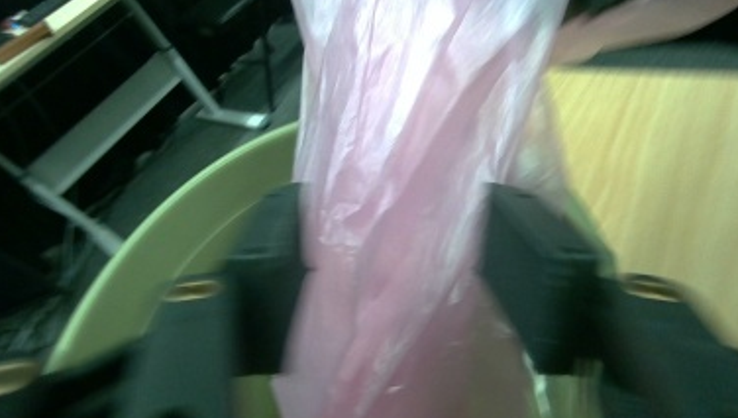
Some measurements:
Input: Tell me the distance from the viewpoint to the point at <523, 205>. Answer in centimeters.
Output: 8.5
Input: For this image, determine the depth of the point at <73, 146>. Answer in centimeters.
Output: 162.9
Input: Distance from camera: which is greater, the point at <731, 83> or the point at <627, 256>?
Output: point at <731, 83>
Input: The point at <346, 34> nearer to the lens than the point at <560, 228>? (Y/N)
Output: N
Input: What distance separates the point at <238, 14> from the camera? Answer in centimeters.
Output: 174.3
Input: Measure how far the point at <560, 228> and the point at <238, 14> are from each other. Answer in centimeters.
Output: 194.0
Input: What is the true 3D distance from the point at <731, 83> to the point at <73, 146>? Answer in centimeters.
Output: 194.0
